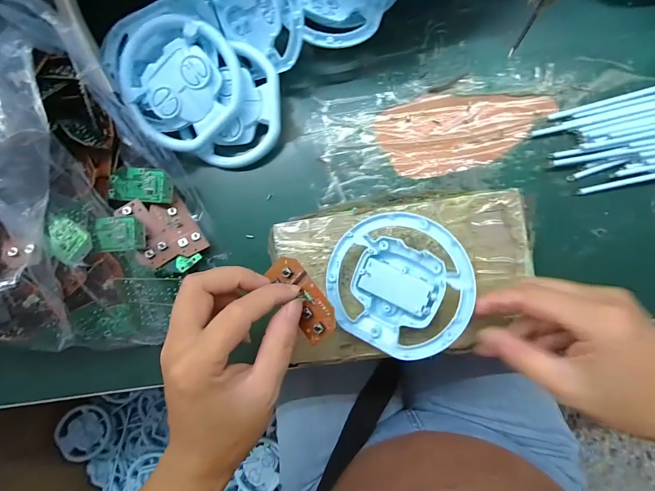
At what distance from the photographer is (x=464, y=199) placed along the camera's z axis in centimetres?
27.5

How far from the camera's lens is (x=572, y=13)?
297mm

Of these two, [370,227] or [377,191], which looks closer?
[370,227]

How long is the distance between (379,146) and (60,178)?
10.69 inches

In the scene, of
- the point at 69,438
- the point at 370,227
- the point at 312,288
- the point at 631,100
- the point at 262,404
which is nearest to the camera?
the point at 262,404

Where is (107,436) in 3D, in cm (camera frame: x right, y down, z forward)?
(-45.5, 39.7, 70.8)

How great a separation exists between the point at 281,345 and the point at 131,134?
22.8 centimetres

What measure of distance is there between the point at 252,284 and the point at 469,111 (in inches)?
9.47

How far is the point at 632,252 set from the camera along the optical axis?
28.4 centimetres

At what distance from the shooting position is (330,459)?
0.380 metres

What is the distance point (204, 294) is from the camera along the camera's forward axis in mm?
202

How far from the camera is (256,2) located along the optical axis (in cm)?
27.5

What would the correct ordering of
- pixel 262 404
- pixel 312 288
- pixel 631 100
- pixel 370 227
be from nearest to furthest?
pixel 262 404 < pixel 312 288 < pixel 370 227 < pixel 631 100

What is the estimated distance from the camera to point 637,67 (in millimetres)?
289

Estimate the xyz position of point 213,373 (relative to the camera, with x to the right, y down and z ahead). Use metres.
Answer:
(-0.061, 0.068, 0.182)

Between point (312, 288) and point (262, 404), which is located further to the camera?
point (312, 288)

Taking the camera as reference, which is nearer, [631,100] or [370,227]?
[370,227]

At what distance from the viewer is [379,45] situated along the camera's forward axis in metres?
0.314

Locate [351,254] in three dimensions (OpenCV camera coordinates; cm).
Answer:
(2.0, 0.8, 28.4)

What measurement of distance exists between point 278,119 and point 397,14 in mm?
150

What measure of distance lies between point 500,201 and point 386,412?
290 mm

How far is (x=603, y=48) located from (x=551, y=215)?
0.153 m

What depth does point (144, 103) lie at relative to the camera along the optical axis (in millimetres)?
301
